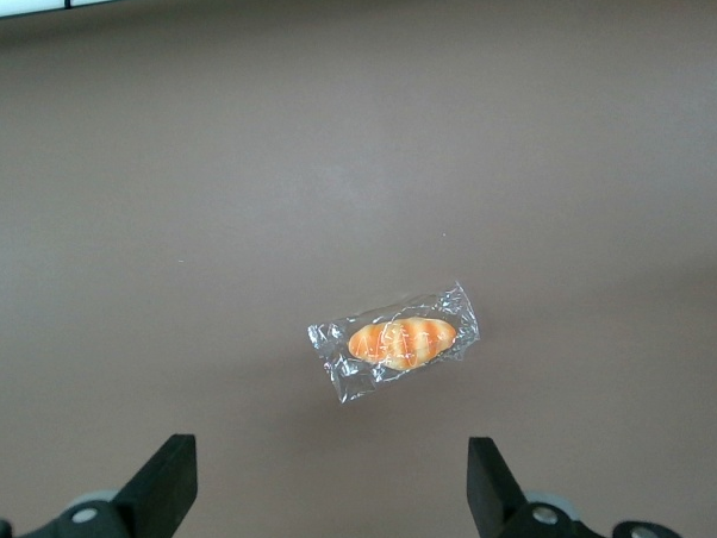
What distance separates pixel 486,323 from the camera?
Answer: 58.8 centimetres from the camera.
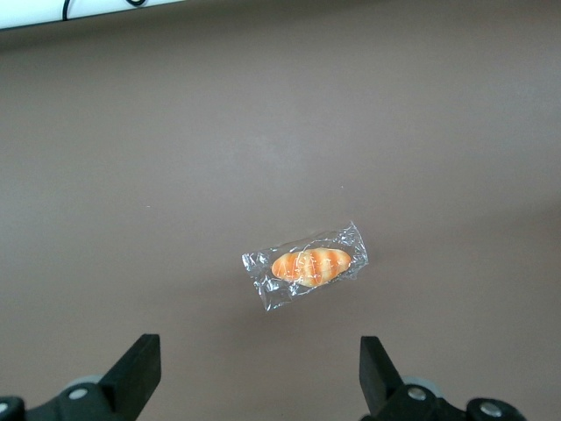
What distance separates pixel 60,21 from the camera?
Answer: 55.4 centimetres from the camera.
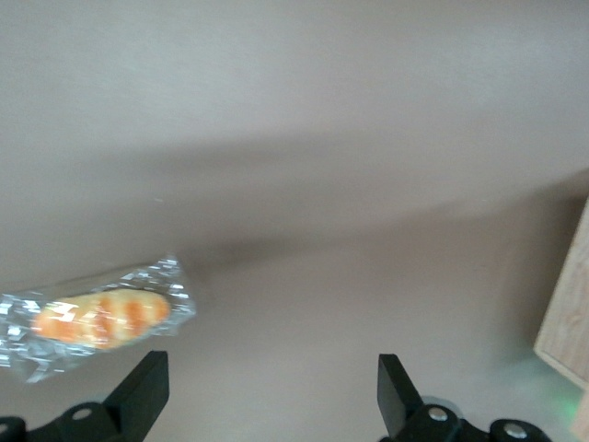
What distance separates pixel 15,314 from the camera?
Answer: 38.0 centimetres from the camera.
